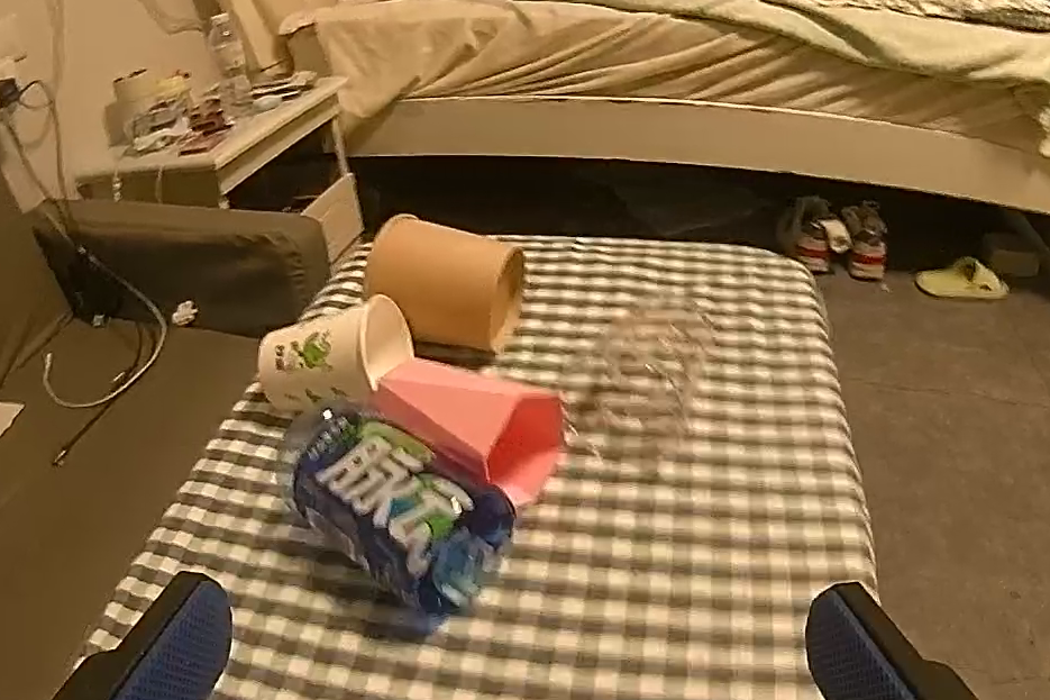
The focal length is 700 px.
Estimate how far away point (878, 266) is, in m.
1.40
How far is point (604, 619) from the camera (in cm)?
30.9
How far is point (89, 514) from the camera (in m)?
0.65
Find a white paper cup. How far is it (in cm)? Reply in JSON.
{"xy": [338, 354], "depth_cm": 38.3}
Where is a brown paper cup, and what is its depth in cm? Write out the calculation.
Pixel: (456, 283)
Edge pixels: (368, 264), (520, 308)
Size in the image = √((520 − 368)² + (308 − 264)²) = 158 px
Real size ≈ 10.4 cm
Depth = focal length × real size / size in the image = 700 × 10.4 / 158 = 46.1 cm
